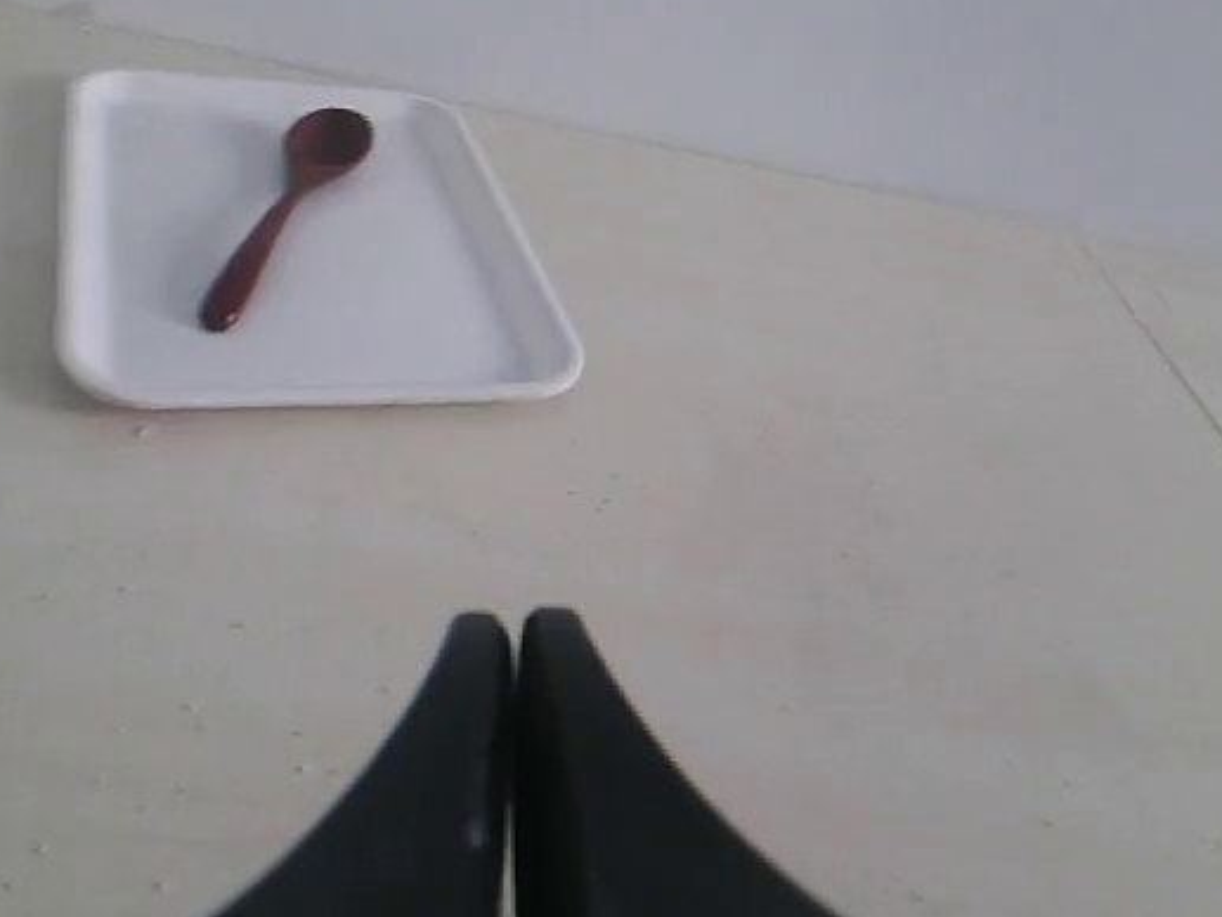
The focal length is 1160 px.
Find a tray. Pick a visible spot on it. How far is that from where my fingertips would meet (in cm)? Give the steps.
Where the fingertips would meet: pixel (518, 694), depth ≈ 12.0 cm
Tray: pixel (412, 327), depth ≈ 47.4 cm
Forward = object depth - fingertip depth = 47.4 - 12.0 = 35.4 cm
Right of the fingertips ≈ -4.5 cm
Down from the fingertips ≈ -5.5 cm
Straight-line distance = sqrt(forward^2 + right^2 + down^2) = sqrt(35.4^2 + (-4.5)^2 + (-5.5)^2) = 36.1 cm
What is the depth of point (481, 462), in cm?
41.7
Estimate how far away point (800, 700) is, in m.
0.357
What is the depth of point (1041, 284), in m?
0.636
